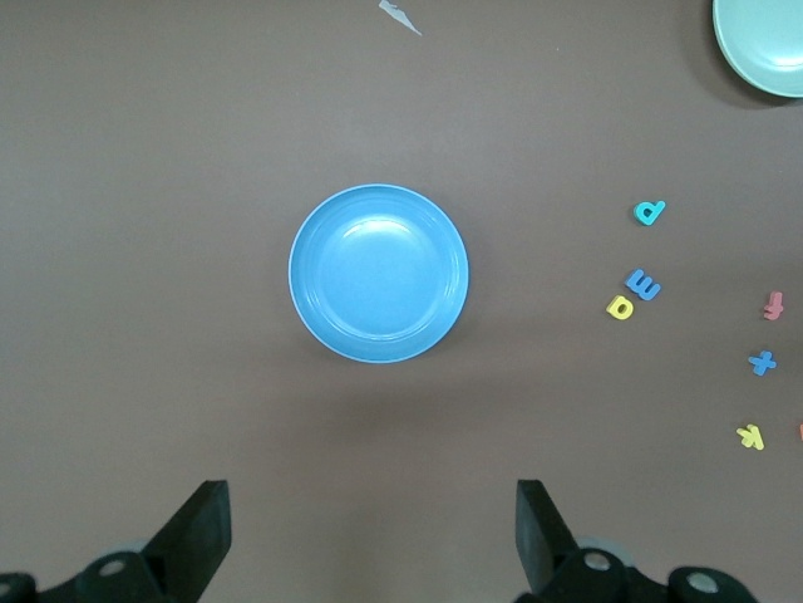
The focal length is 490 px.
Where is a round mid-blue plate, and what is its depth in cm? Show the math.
Position in the image: (378, 256)
Edge pixels: (314, 209), (442, 337)
Apparent size = √((442 − 314)² + (337 − 209)²) = 181 px
Physical size ≈ 19.8 cm
Depth = focal length × physical size ÷ apparent size = 490 × 19.8 ÷ 181 = 53.6 cm
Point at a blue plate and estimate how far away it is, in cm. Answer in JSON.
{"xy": [759, 32], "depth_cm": 51.1}
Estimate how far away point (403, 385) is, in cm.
58.1
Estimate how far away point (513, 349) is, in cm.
57.6
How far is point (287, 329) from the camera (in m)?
0.57
